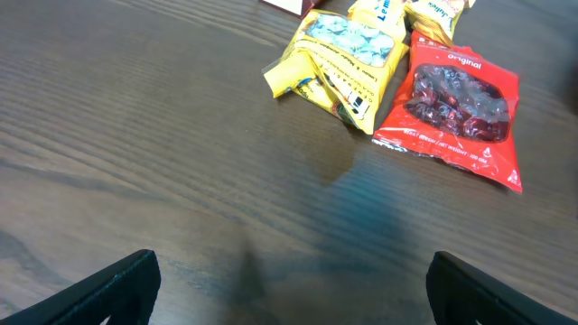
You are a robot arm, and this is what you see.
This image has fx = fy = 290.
Input: How far ahead of your fingertips is the red packet @ [448, 122], counting only the way the gripper faces? A rough figure will do.
Output: 6in
Input: How much more must the gripper move forward for its fingers to be level with the yellow packet @ [336, 66]? A rough figure will do.
Output: 6in
Input: In the wrist view, how should the gripper be shifted to sit in line with the red packet @ [448, 122]? A rough figure will do.
Output: 5in to the right and 0in up
Input: am i left of the yellow packet @ [336, 66]
(Y/N)
Output: Y
